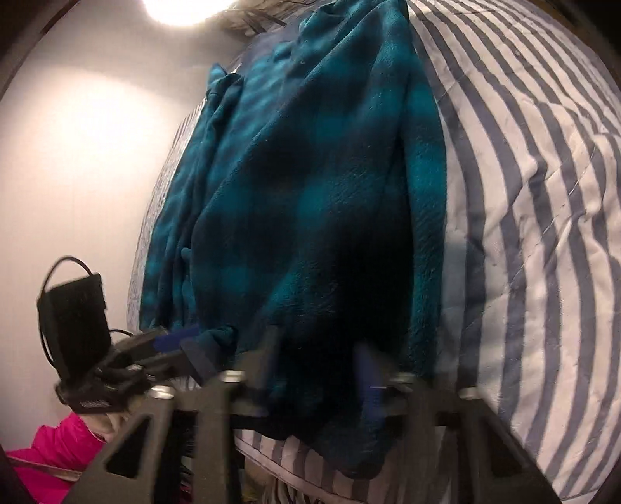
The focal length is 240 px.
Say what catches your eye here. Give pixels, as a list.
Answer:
- striped quilt (543, 194)

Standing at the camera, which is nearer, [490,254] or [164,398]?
[164,398]

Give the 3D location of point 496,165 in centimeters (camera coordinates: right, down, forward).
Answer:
(10.3, -5.7, 9.4)

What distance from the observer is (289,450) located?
13.8 centimetres

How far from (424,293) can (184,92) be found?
1.023 metres

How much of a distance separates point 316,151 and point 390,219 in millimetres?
57

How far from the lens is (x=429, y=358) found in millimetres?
102

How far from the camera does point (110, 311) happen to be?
1.714ft

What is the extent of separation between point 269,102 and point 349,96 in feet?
0.501

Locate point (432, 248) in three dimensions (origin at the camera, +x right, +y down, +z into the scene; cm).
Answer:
(5.7, -1.0, 10.3)

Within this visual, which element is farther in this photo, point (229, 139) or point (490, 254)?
point (229, 139)

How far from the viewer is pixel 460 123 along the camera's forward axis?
11.2 centimetres

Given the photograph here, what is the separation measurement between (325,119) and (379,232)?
0.077 meters

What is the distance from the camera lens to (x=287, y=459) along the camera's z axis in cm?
13.6

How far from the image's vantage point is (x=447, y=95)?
0.118 m

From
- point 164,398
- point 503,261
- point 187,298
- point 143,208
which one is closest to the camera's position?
point 164,398

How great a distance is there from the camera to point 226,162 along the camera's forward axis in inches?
9.47

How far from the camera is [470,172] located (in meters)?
0.108
